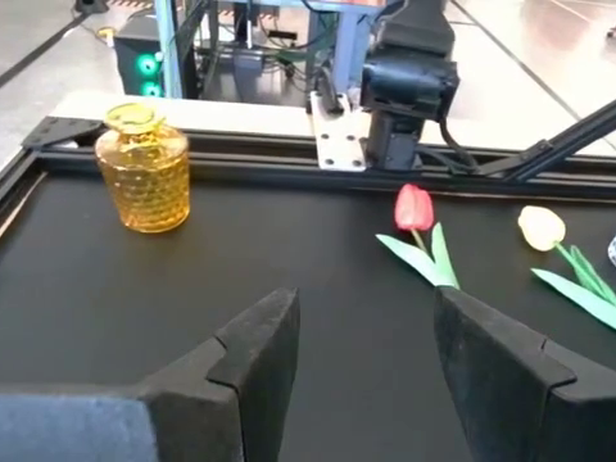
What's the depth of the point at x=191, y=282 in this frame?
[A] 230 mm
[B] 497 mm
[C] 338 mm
C
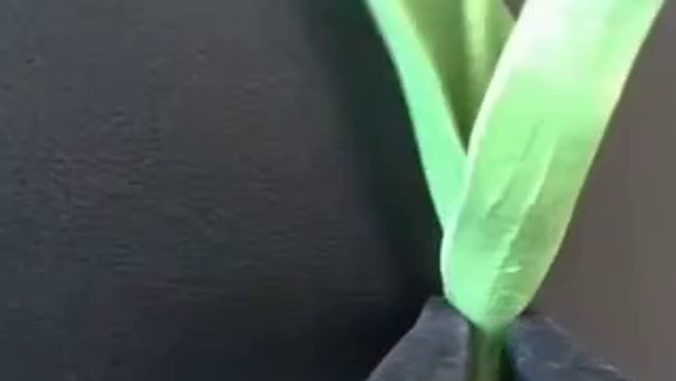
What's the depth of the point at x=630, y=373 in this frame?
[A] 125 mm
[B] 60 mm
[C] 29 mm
A
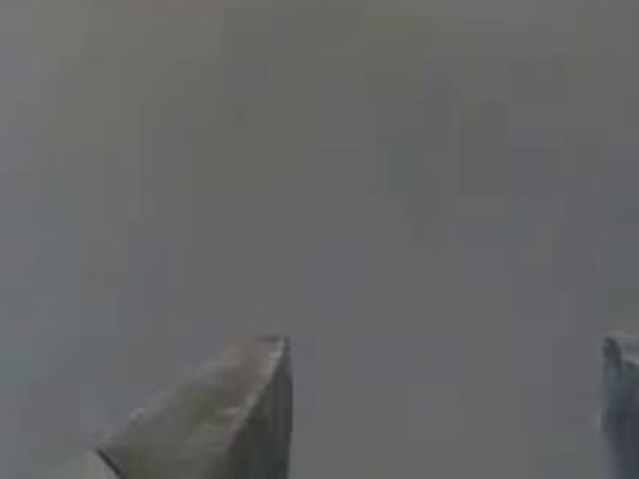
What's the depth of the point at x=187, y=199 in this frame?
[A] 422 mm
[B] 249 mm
B
